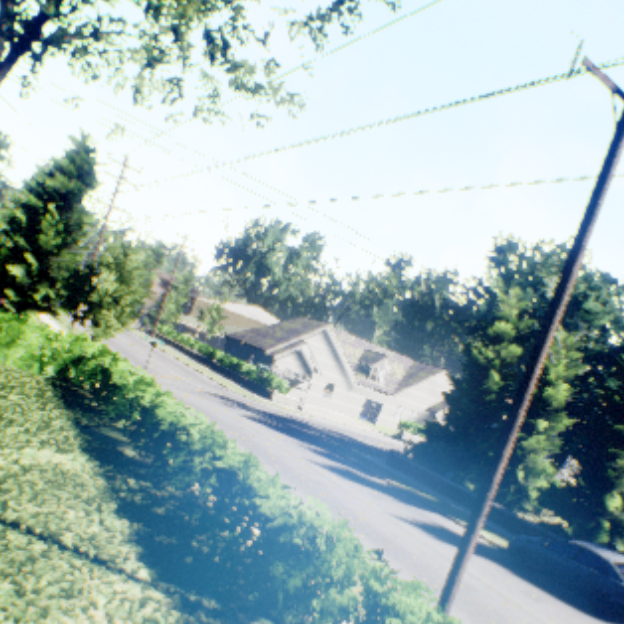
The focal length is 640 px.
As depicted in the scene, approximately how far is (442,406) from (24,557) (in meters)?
60.9

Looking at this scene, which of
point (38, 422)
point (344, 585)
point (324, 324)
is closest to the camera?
point (344, 585)

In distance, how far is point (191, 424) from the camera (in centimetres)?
1482

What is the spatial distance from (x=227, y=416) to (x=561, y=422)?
16.0m

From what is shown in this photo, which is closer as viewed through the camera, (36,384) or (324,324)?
(36,384)

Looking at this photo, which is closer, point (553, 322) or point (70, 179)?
point (553, 322)

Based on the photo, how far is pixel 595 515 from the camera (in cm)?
2397

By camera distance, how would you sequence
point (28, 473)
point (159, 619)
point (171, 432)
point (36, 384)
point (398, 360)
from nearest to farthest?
1. point (159, 619)
2. point (28, 473)
3. point (171, 432)
4. point (36, 384)
5. point (398, 360)

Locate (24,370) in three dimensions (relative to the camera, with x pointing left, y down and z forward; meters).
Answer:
(10.69, 2.36, 24.15)

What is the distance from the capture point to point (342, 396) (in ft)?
204

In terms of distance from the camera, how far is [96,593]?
334 inches

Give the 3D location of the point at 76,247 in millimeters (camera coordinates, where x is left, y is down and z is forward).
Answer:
(14670, -3660, 41587)

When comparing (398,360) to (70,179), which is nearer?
(70,179)

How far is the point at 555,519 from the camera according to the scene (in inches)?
1381

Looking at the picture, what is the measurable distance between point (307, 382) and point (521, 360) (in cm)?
2856

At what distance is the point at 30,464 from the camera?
13.4 metres

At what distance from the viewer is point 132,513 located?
1227 centimetres

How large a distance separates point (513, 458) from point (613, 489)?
15.8 feet

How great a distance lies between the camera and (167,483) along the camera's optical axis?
50.5 ft

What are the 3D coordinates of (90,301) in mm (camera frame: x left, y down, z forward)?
(9719, -245, 28858)

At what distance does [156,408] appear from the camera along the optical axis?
652 inches

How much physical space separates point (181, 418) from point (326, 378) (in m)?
46.3

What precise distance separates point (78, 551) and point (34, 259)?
33.6 meters
